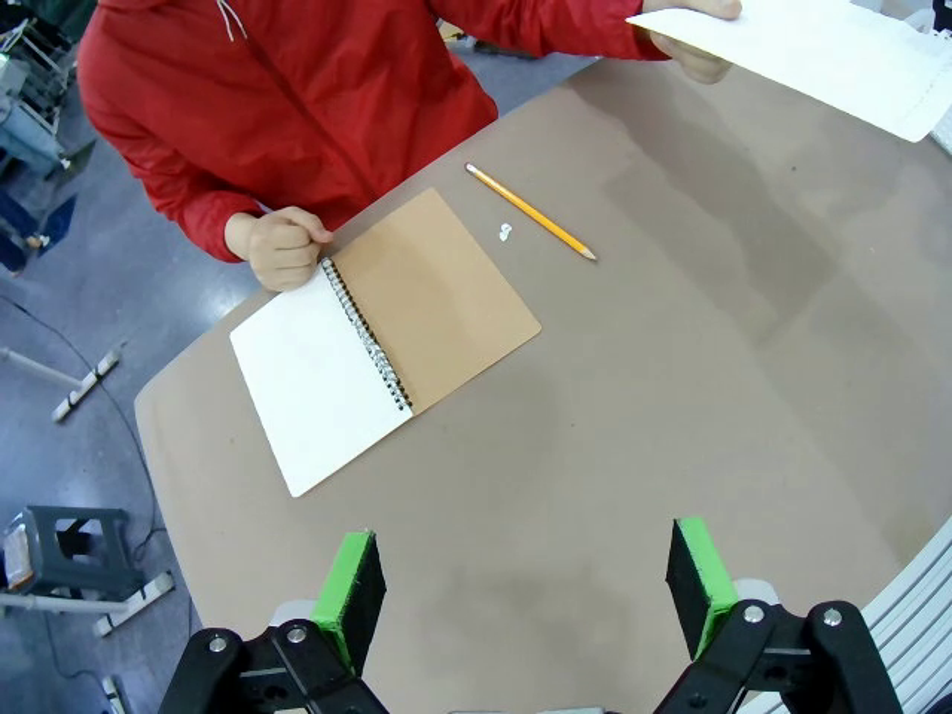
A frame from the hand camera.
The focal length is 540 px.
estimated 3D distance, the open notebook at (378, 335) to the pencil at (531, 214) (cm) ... 18.7
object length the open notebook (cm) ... 27.9
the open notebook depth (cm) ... 51.1
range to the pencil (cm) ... 50.1
